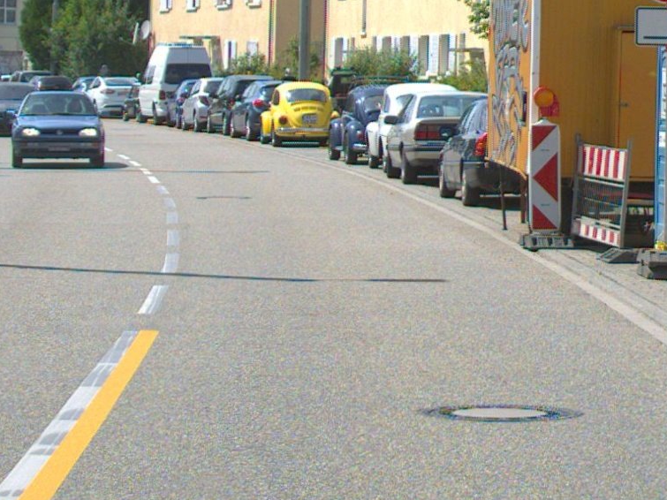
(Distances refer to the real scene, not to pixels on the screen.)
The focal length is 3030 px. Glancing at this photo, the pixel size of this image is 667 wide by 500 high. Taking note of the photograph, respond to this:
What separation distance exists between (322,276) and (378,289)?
4.38ft

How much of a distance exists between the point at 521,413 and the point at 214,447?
1.98m

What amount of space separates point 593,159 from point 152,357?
12553mm

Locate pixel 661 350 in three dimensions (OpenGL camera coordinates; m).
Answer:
(1.98, -0.60, -18.26)

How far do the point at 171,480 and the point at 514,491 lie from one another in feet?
4.49

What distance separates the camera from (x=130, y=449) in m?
13.1

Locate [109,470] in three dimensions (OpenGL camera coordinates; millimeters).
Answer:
(-903, -886, -12376)

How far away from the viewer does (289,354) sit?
17.7 meters

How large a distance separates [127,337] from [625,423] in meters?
5.29

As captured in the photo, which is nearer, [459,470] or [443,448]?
[459,470]

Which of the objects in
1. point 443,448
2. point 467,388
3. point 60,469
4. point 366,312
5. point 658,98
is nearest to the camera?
point 60,469

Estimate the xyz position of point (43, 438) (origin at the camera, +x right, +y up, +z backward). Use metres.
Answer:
(-1.27, -0.82, -13.43)

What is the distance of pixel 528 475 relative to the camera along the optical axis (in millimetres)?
12306

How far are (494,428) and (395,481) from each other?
1928 millimetres

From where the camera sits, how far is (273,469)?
12.6 m

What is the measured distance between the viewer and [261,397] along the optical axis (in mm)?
15389

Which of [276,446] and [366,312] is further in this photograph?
[366,312]

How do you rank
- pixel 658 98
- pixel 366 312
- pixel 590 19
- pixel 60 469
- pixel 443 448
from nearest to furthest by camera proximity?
pixel 60 469
pixel 443 448
pixel 366 312
pixel 658 98
pixel 590 19

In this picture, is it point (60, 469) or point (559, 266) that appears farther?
point (559, 266)

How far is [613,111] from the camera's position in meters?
29.4

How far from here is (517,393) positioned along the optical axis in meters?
15.7

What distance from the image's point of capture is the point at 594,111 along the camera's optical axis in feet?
96.6

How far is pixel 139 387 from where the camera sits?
51.9ft
